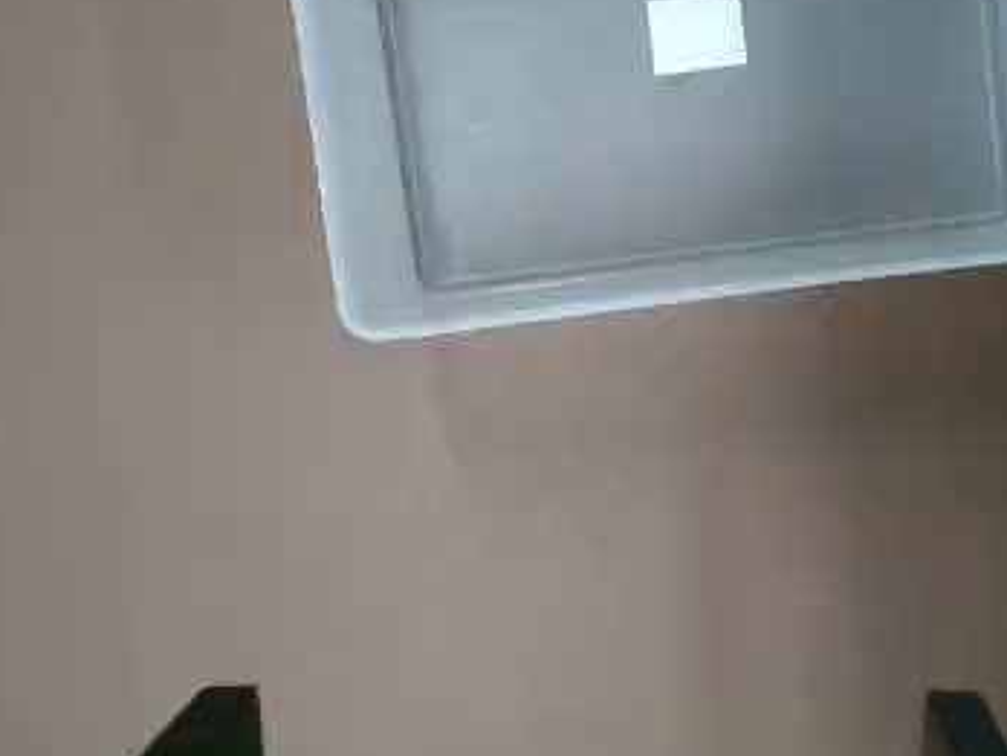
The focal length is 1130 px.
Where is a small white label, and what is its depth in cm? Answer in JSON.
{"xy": [695, 30], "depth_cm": 55.3}
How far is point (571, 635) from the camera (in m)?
0.583
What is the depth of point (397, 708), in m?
0.588
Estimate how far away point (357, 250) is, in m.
0.483
